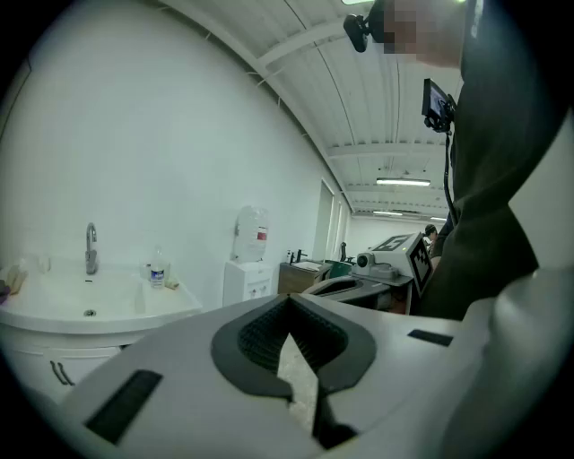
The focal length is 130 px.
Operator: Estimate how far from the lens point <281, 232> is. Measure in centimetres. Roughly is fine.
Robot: 169 centimetres
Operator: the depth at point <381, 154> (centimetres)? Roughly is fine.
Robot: 197 centimetres
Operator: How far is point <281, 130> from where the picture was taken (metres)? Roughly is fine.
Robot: 1.54 metres
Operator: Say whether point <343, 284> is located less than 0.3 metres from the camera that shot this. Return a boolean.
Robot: true
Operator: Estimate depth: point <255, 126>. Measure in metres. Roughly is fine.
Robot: 1.19 metres
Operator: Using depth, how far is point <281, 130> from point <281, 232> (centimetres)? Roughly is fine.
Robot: 135 centimetres
